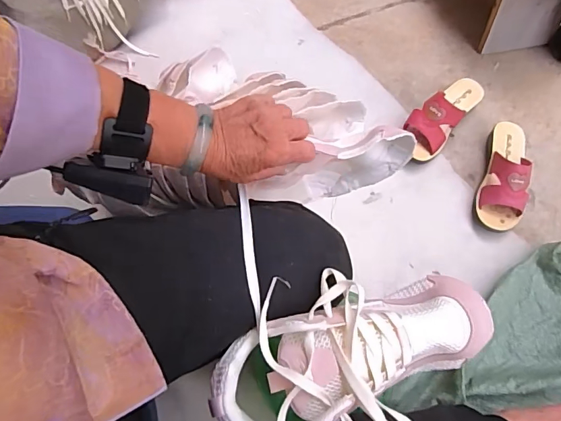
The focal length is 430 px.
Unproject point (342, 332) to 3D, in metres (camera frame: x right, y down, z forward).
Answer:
(0.051, 0.100, 0.356)

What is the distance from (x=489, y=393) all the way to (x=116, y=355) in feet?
1.859

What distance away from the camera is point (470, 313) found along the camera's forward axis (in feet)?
1.211

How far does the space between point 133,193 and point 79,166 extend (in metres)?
0.046

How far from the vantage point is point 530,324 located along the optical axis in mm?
697

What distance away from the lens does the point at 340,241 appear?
42.1 cm

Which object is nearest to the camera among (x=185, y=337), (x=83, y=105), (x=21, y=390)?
(x=21, y=390)

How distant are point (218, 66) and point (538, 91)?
69.2cm

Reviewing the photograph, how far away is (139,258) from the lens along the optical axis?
1.154 ft

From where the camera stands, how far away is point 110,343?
12.74 inches

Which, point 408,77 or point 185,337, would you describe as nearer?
point 185,337

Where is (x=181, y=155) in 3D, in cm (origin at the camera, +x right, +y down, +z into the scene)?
(-8.3, -4.7, 36.8)

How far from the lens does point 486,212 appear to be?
755 millimetres

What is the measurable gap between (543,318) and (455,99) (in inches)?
16.90

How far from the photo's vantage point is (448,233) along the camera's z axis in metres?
0.777

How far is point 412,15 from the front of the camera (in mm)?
969

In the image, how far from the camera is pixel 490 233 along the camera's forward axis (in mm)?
773

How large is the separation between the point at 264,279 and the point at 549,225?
64.6 centimetres

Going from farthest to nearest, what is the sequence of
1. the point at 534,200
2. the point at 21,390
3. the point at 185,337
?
the point at 534,200 → the point at 185,337 → the point at 21,390

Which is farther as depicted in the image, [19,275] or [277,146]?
[277,146]

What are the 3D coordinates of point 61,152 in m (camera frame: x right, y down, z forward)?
(-0.162, -0.043, 0.325)

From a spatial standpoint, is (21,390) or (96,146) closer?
(21,390)

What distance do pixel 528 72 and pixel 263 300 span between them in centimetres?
84.9
